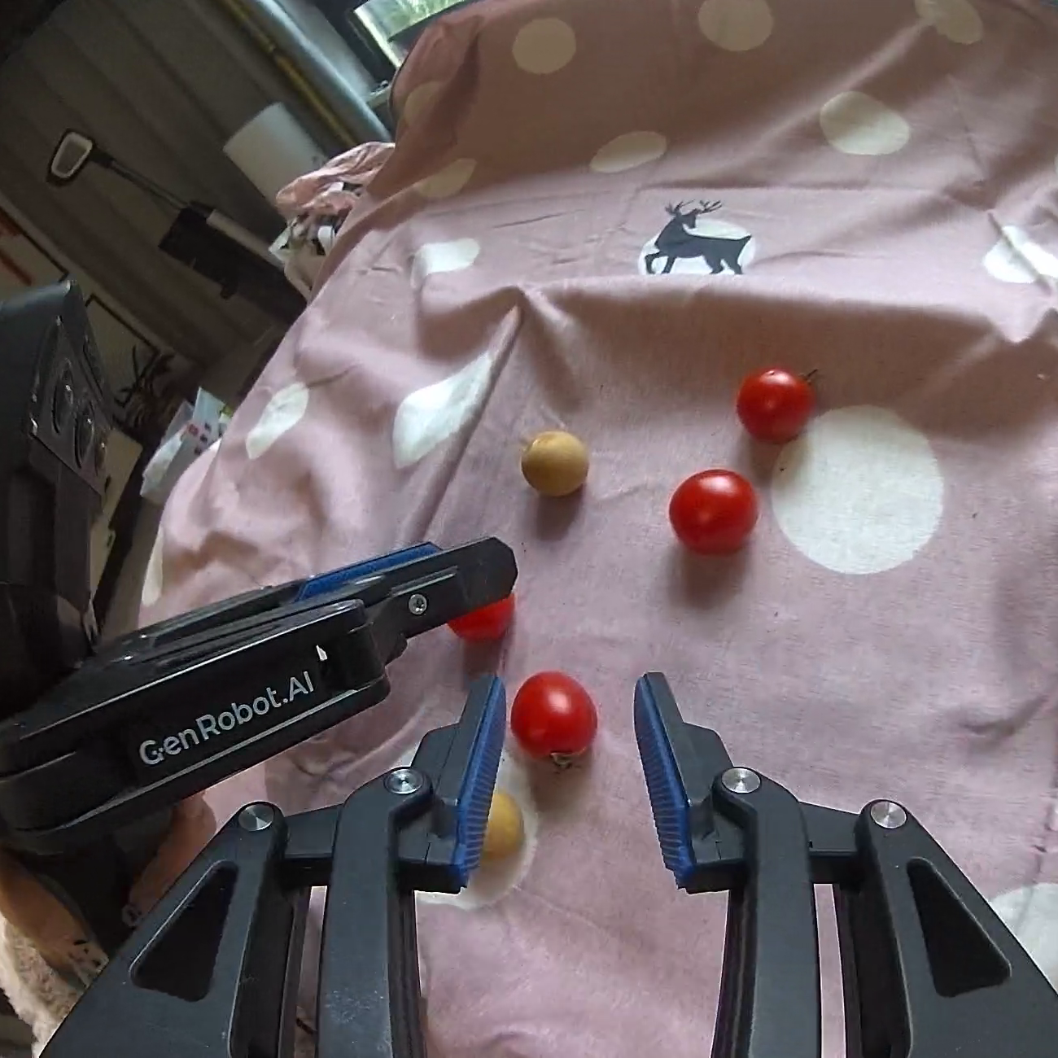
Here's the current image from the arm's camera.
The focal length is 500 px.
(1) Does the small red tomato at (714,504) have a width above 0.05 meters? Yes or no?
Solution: no
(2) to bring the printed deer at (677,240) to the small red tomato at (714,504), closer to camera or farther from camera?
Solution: closer
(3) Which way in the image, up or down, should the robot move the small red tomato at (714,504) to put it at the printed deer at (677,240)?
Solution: up
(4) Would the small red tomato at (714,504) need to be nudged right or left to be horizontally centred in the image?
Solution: left
